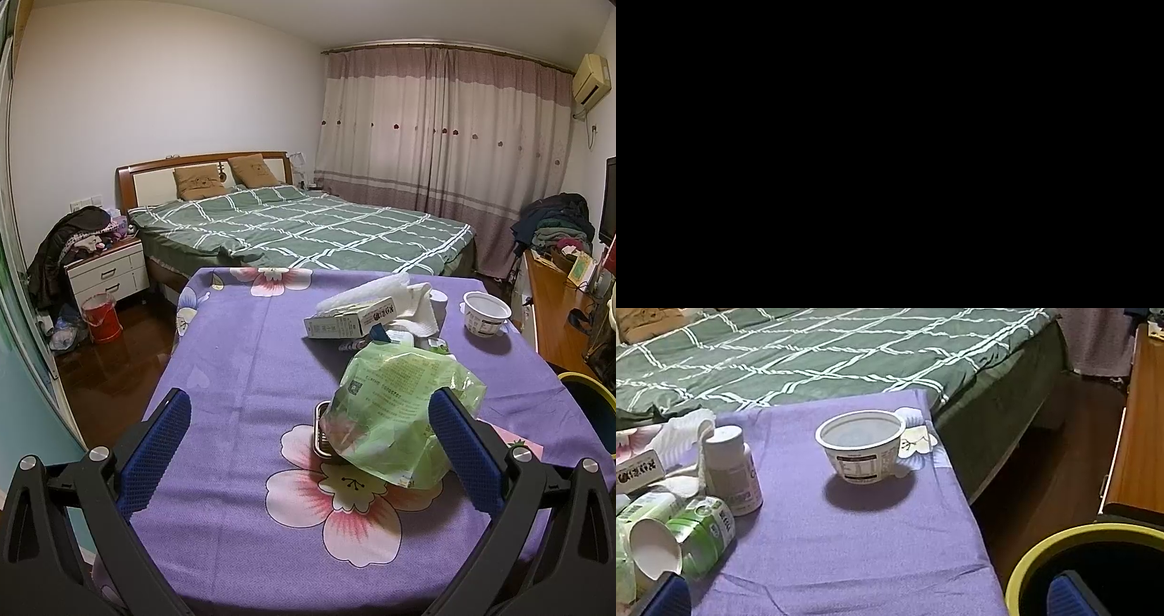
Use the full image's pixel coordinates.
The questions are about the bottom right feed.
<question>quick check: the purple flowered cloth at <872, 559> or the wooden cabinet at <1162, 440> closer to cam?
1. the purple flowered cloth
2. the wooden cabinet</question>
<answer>1</answer>
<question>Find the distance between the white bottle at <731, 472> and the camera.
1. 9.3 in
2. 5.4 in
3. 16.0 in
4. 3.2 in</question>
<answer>3</answer>
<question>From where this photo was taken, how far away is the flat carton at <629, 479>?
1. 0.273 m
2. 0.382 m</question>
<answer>2</answer>
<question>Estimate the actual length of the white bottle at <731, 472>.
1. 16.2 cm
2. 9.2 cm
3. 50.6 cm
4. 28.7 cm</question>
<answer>2</answer>
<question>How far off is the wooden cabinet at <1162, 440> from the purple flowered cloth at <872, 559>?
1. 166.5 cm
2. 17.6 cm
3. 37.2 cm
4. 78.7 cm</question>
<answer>4</answer>
